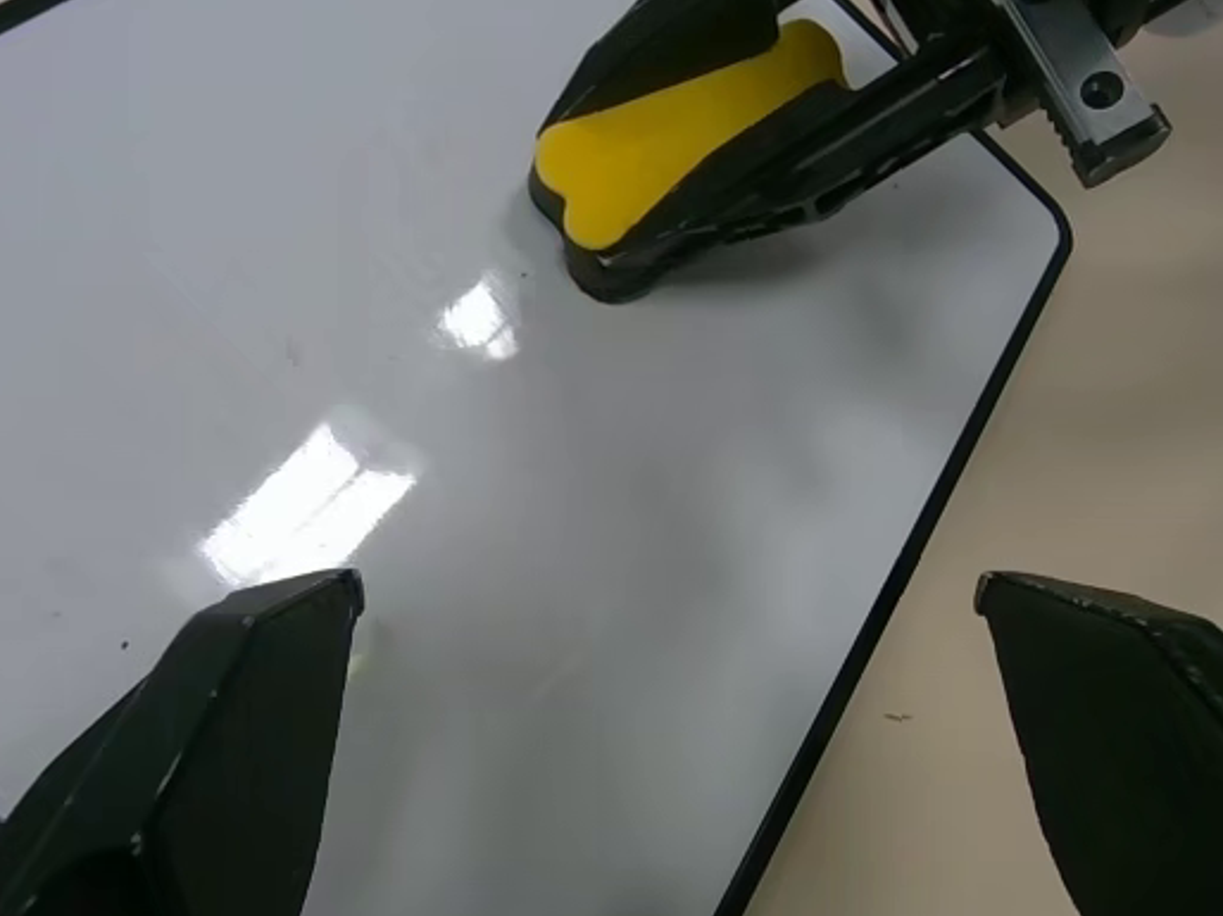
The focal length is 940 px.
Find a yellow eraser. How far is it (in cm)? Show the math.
Position in the image: (615, 160)
Edges: (560, 196), (841, 61)
Span in the image = sqrt((841 - 560)**2 + (196 - 61)**2) = 312 px
True span ~ 5.7 cm
Distance from the camera = focal length * true span / span in the image = 940 * 5.7 / 312 = 17.2 cm
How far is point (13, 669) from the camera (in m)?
0.12
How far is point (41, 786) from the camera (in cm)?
6.2
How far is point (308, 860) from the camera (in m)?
0.09
